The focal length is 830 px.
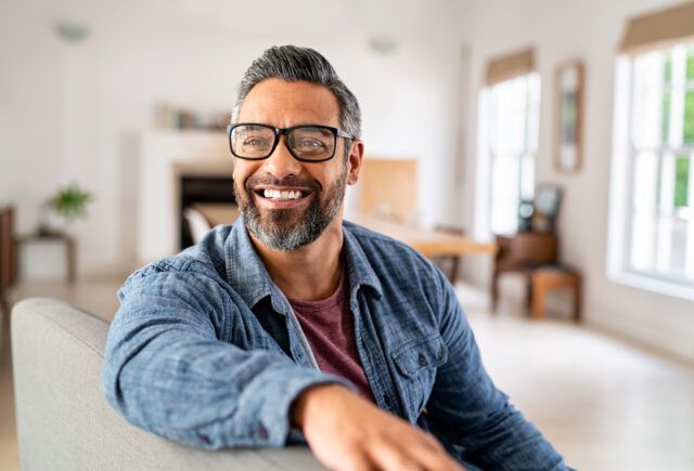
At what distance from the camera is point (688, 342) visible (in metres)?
5.50

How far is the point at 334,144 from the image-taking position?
4.56 ft

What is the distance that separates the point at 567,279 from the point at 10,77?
5.74 meters

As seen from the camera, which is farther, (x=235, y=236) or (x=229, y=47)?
(x=229, y=47)

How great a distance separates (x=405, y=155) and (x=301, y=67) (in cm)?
814

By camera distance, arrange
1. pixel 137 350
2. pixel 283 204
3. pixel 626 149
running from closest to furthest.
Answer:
pixel 137 350 → pixel 283 204 → pixel 626 149

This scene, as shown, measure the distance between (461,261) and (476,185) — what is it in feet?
3.17

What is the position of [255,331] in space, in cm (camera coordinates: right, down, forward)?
(-14, 15, 129)

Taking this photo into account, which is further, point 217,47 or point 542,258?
point 217,47

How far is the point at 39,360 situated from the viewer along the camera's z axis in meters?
1.39

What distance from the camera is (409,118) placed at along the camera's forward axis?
9.41m

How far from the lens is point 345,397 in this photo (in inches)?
32.3

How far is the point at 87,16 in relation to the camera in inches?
337

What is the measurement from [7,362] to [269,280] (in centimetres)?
408

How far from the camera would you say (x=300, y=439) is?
91 cm

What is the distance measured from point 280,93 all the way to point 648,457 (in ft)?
9.68

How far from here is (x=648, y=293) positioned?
5.87 meters

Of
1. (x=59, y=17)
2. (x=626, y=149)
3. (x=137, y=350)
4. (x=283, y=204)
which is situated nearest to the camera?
(x=137, y=350)

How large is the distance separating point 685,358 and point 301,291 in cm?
465

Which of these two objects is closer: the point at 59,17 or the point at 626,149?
the point at 626,149

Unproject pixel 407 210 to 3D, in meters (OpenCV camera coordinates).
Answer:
(0.69, -0.29, 9.52)

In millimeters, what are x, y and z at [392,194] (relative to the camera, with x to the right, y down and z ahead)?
(511, -468, 9430)

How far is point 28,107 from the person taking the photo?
8.40 meters
